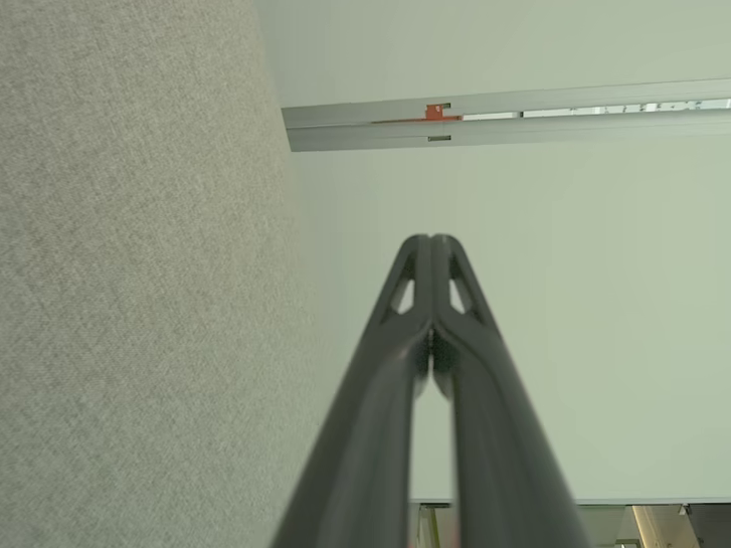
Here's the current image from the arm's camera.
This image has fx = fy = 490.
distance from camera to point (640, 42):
58 centimetres.
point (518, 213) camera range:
76 centimetres.
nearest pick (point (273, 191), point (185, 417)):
Point (185, 417).
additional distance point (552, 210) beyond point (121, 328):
53 centimetres.
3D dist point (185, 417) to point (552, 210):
64 centimetres.
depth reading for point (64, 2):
18 centimetres.
